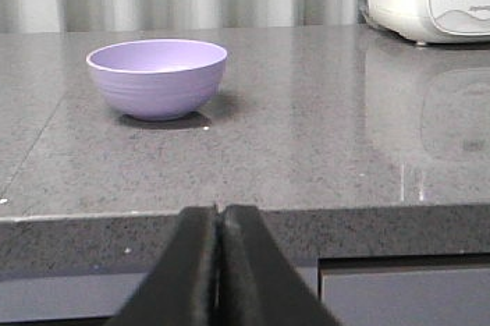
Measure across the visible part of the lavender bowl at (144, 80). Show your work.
Actual span ≈ 11.5 cm
Edge pixels: (93, 80), (220, 80)
Apparent span = 220 - 93 = 127 px
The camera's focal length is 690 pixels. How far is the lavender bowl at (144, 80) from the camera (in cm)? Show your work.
Depth = focal length × actual span / apparent span = 690 × 11.5 / 127 = 62.5 cm
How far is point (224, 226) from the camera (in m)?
0.112
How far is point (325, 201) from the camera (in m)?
0.483
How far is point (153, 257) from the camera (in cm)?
47.8
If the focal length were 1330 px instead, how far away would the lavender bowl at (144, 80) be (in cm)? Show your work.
Depth = focal length × actual span / apparent span = 1330 × 11.5 / 127 = 120.4 cm
